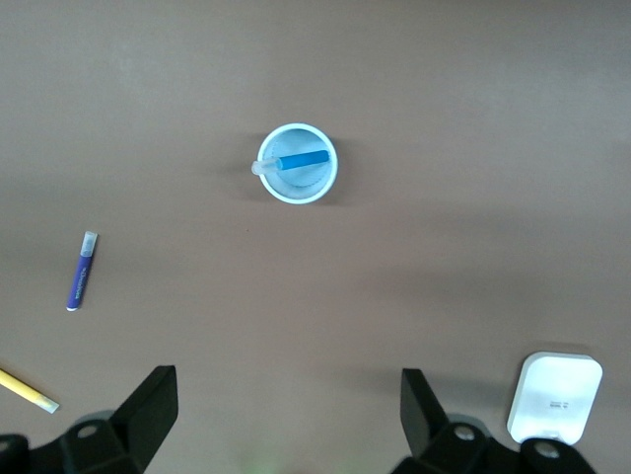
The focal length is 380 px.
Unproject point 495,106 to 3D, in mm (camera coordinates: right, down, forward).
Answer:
(236, -175, 503)

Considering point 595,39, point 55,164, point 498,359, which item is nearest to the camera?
point 595,39

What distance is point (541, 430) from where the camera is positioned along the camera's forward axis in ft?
2.029

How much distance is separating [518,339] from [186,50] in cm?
63.7

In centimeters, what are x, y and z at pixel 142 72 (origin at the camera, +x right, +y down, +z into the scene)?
(-23.1, -21.8, 49.8)

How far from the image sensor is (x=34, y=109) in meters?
0.512

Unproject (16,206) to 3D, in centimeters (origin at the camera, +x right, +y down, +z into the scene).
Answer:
(-43.8, -4.6, 54.9)

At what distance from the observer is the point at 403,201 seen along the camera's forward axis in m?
0.539

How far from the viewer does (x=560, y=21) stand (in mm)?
475

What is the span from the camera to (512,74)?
49.2 centimetres

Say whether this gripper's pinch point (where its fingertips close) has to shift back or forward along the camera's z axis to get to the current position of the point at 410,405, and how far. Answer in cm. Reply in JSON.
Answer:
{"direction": "back", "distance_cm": 3.0}

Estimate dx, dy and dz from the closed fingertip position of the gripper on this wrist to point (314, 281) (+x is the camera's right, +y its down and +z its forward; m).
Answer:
(0.005, 0.005, 0.410)

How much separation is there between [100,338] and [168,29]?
47.0cm

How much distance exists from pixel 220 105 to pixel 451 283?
416 mm

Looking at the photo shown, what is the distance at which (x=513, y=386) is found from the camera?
2.028 feet

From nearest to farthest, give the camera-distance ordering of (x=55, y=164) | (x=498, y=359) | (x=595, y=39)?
(x=595, y=39) < (x=55, y=164) < (x=498, y=359)

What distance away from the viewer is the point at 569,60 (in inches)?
19.17

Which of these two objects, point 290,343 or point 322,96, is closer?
point 322,96

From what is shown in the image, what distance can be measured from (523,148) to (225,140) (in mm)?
406

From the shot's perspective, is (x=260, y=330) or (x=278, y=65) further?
(x=260, y=330)

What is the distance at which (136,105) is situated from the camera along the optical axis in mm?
509

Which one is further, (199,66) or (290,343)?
(290,343)

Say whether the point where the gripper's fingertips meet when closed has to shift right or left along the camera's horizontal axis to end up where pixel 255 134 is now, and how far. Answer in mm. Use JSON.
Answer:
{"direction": "left", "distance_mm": 73}

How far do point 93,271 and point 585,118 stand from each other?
0.732 m

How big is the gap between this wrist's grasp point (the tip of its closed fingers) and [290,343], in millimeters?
452

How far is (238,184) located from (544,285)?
0.478m

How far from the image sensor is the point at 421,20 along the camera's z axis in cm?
47.6
